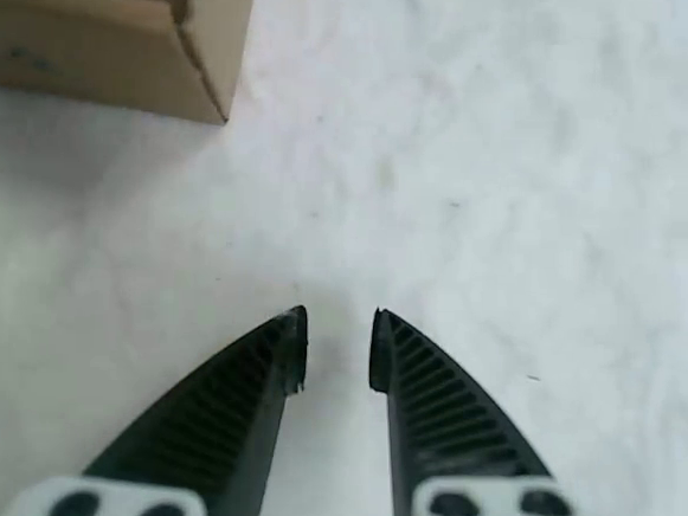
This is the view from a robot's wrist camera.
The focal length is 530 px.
If I'm looking through this camera, how far away is the spot at x=482, y=97? A rough figure will do. Answer in a sentence.
The spot at x=482, y=97 sits 19 centimetres from the camera.
How far apart are the spot at x=231, y=68 and the spot at x=315, y=354 in real space, point to point? A rough figure will do. Answer in a sentence.
In the real scene, the spot at x=231, y=68 and the spot at x=315, y=354 are separated by 9 centimetres, point to point.
The spot at x=169, y=442 — depth? A rough figure will do. Answer in a sentence.
The spot at x=169, y=442 appears at a camera distance of 9 centimetres.
Please tell me the depth of the spot at x=315, y=354 as seen from the camera. A rough figure will do. Answer in a sentence.
The distance between the lens and the spot at x=315, y=354 is 17 centimetres.
What's the depth to the spot at x=231, y=68? A rough figure will do. Answer in a sentence.
The spot at x=231, y=68 sits 17 centimetres from the camera.
How far does the camera sit from the spot at x=344, y=453? A rough figure will do. Answer in a sentence.
Seen from the camera, the spot at x=344, y=453 lies at a depth of 17 centimetres.
Find the depth of the spot at x=153, y=111. A rough figure will do. Answer in a sentence.
In camera coordinates, the spot at x=153, y=111 has a depth of 17 centimetres.
